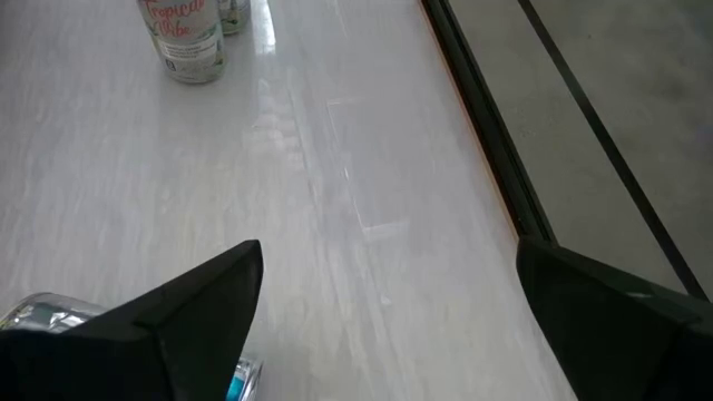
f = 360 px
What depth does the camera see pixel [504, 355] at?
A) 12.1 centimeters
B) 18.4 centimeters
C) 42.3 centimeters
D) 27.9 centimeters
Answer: D
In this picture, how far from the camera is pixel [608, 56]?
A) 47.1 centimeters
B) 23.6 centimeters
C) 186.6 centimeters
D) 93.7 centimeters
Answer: C
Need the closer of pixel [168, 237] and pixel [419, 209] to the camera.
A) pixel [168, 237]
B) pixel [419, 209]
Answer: A
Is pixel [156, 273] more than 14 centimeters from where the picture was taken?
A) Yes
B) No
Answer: A
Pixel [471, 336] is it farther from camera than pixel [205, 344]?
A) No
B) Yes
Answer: B
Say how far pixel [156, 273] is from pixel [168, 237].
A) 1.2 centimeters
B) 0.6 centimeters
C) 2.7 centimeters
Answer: C
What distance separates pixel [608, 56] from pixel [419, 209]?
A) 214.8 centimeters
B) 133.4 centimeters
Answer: A
